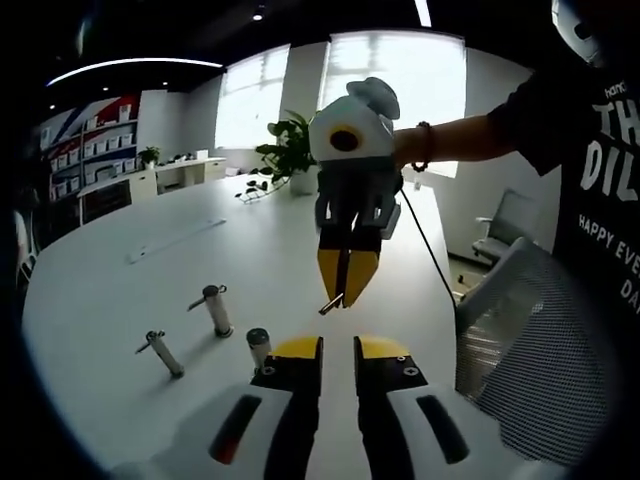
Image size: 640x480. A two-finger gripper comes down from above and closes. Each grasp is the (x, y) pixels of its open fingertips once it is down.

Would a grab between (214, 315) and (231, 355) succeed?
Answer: No

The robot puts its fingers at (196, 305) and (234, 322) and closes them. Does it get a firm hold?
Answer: Yes

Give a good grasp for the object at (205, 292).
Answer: [[205, 337], [227, 289]]

